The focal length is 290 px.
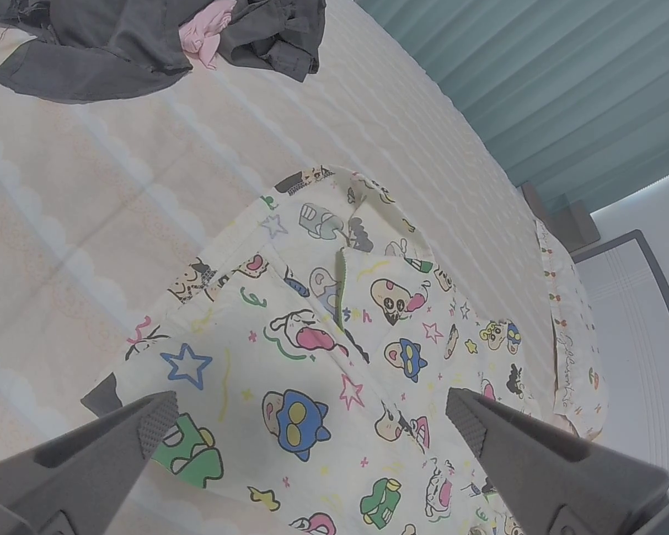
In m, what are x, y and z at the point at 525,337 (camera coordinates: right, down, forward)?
(0.417, 0.153, 0.557)

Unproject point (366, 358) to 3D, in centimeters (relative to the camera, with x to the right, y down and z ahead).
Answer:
(2.7, 7.5, 23.2)

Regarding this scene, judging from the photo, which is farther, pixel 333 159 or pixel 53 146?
pixel 333 159

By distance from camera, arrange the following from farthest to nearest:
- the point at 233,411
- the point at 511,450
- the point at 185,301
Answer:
the point at 185,301 > the point at 233,411 > the point at 511,450

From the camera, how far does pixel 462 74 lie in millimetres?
1114

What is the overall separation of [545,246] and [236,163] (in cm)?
111.5

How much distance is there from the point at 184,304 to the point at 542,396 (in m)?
0.721

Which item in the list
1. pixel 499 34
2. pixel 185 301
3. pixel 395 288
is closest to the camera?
pixel 185 301

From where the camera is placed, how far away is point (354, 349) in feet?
0.690

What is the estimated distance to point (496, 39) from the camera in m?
0.944

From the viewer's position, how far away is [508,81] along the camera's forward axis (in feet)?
3.474

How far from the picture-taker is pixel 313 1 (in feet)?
1.037

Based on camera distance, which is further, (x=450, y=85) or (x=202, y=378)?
(x=450, y=85)

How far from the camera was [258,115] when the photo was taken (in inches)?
10.91

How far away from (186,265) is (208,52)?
0.810ft

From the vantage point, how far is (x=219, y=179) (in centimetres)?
22.0

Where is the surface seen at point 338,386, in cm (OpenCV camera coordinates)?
(0.4, 8.5, 19.6)

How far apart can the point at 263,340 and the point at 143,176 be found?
149 mm

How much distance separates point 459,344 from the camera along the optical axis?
1.171 ft

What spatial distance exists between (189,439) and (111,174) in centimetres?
18.2

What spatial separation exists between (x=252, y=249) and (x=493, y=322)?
37.8 centimetres

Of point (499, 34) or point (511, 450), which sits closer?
point (511, 450)

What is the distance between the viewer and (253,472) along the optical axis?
0.141m
